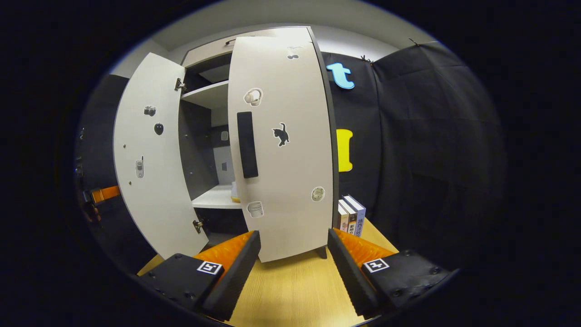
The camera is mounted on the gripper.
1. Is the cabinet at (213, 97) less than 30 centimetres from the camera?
No.
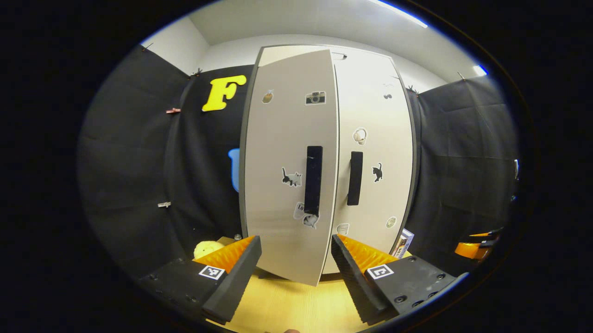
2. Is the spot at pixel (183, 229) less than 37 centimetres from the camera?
No.
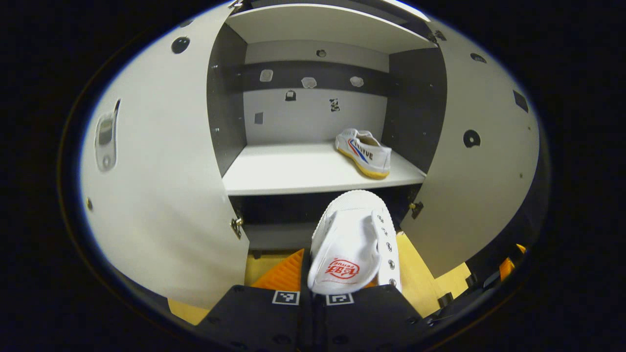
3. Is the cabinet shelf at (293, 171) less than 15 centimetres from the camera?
No.
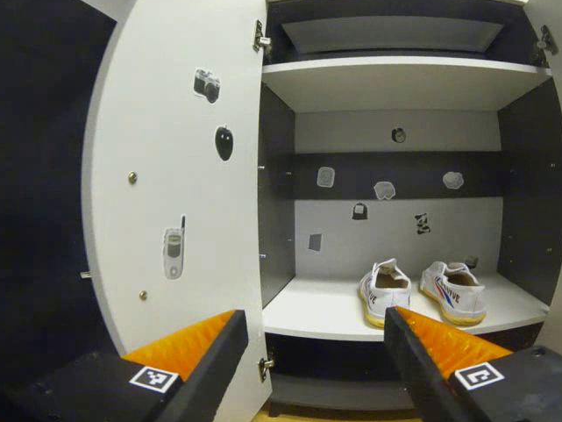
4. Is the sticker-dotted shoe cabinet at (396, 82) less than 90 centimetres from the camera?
Yes.
